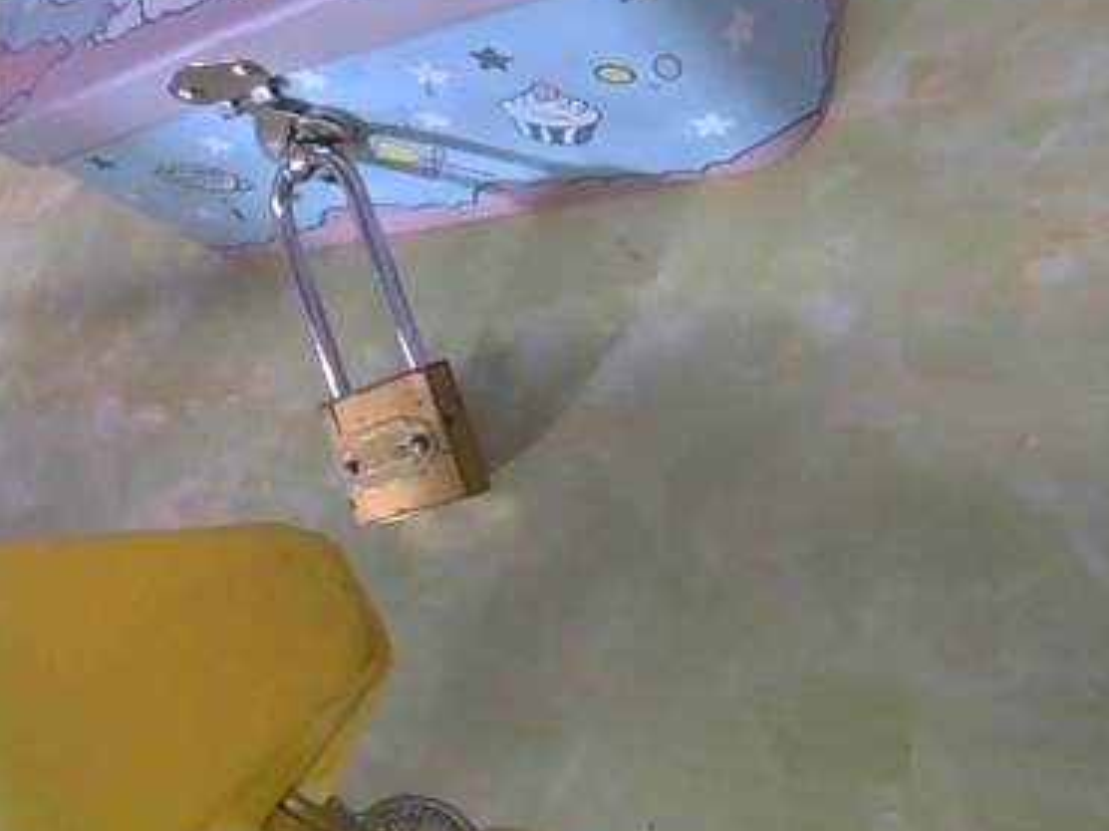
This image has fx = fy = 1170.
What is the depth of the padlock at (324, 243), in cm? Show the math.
Actual span ≈ 8.6 cm
Endpoints: (246, 62), (437, 507)
Span in pixels = √((437 − 246)² + (507 − 62)²) = 484 px
Distance = focal length × actual span / span in pixels = 1170 × 8.6 / 484 = 20.8 cm
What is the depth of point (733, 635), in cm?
17.9
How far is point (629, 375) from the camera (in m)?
0.208
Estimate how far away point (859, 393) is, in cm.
17.8
